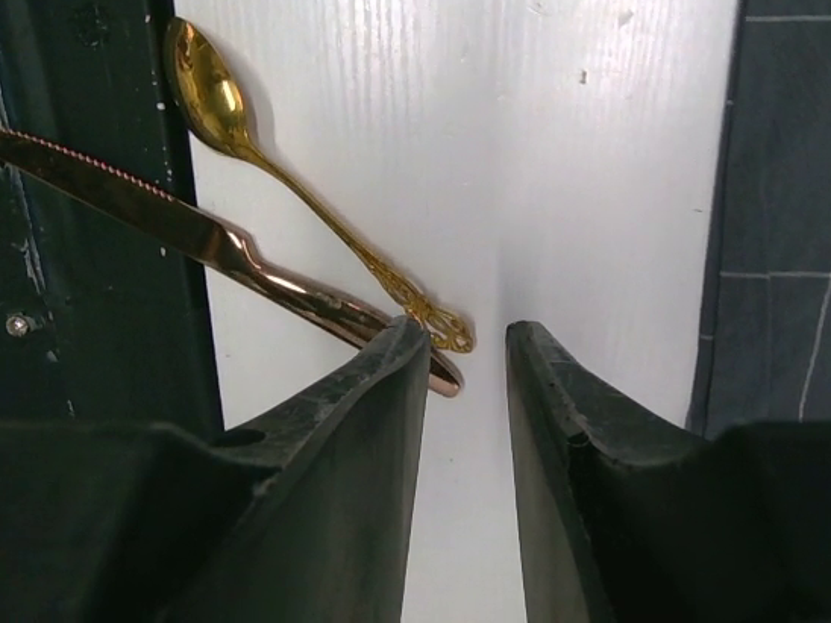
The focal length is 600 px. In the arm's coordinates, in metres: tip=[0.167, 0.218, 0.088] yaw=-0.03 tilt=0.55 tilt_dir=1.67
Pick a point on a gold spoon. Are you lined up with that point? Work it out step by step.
Gold spoon: at (208, 93)
Where the gripper would land: (485, 238)
Offset right in the picture ~ -0.099 m
Offset up in the picture ~ 0.052 m
Picture right, in the arm's axes = (cos(yaw), sin(yaw)) = (cos(-0.03), sin(-0.03)) = (1.000, -0.030)
Picture up, in the arm's axes = (-sin(yaw), cos(yaw)) = (0.030, 1.000)
Move = offset right * picture right + offset up * picture up = -0.099 * (1.000, -0.030) + 0.052 * (0.030, 1.000) = (-0.097, 0.055) m
Goal = tip + move = (0.167, 0.218) + (-0.097, 0.055) = (0.070, 0.273) m
Distance to move = sqrt((-0.097)**2 + 0.055**2) = 0.112 m
Lined up (within 0.02 m)? 0.112 >= 0.02, so no
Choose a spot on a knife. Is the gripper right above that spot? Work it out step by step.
Knife: at (225, 247)
Where the gripper would land: (485, 238)
Offset right in the picture ~ -0.101 m
Offset up in the picture ~ -0.006 m
Picture right, in the arm's axes = (cos(yaw), sin(yaw)) = (cos(-0.03), sin(-0.03)) = (1.000, -0.030)
Picture up, in the arm's axes = (-sin(yaw), cos(yaw)) = (0.030, 1.000)
Move = offset right * picture right + offset up * picture up = -0.101 * (1.000, -0.030) + (-0.006) * (0.030, 1.000) = (-0.101, -0.003) m
Goal = tip + move = (0.167, 0.218) + (-0.101, -0.003) = (0.066, 0.215) m
Distance to move = sqrt((-0.101)**2 + (-0.003)**2) = 0.101 m
Lined up (within 0.02 m)? 0.101 >= 0.02, so no
